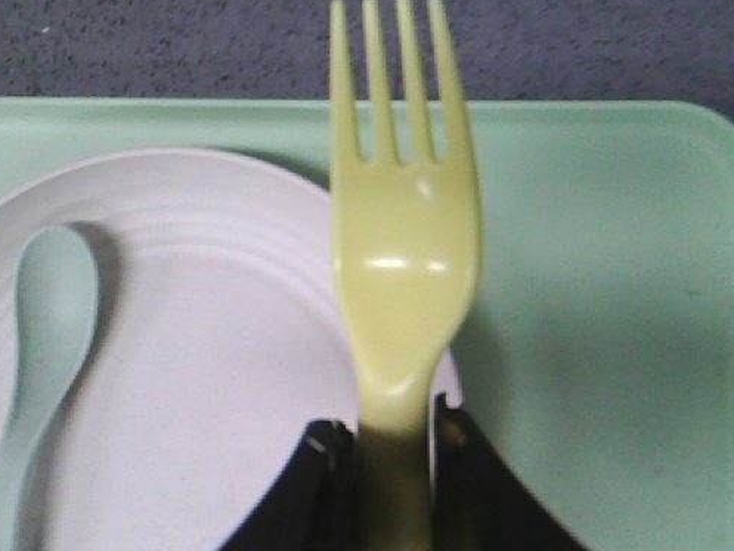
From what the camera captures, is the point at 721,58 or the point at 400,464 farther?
the point at 721,58

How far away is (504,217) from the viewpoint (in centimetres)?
27.7

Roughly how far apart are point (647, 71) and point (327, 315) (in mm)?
155

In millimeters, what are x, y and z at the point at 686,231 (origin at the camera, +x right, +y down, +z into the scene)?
(118, -16, 269)

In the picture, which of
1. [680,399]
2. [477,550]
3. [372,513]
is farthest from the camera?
[680,399]

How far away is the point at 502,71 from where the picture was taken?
11.32 inches

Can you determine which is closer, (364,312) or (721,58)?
(364,312)

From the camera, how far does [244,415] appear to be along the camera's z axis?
27.6 cm

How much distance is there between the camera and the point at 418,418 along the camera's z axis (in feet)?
0.358

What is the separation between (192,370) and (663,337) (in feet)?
0.578

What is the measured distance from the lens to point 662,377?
0.860 ft

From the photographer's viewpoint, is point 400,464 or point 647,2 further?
point 647,2

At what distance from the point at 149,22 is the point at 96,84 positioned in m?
0.034

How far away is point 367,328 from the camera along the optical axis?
0.361 ft

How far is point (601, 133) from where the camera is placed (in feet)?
0.898

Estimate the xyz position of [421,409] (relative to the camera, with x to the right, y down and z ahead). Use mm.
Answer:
(8, 20, 109)

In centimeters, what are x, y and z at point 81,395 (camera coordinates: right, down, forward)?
(-11.0, 4.6, 28.5)

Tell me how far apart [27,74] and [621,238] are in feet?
0.822

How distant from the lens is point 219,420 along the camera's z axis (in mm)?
277

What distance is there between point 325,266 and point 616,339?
0.112 metres

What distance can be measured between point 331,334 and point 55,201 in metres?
0.125

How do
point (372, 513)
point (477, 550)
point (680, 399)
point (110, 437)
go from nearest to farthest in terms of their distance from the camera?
point (477, 550) → point (372, 513) → point (680, 399) → point (110, 437)

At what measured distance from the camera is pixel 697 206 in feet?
0.884
